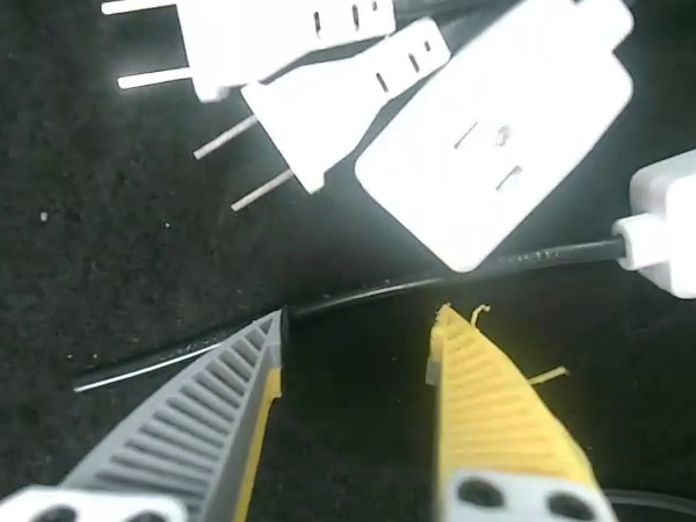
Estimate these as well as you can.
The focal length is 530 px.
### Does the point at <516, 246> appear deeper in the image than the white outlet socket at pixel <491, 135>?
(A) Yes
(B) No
A

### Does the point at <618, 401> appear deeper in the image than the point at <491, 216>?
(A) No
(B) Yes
B

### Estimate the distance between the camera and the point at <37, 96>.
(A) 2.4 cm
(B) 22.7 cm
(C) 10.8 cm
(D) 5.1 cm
C

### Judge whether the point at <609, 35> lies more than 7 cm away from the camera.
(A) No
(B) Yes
B

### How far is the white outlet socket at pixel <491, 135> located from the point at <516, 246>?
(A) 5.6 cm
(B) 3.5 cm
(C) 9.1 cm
B

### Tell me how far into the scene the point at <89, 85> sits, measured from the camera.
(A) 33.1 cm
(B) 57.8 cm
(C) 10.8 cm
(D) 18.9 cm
C

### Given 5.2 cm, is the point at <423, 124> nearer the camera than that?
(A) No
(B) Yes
A

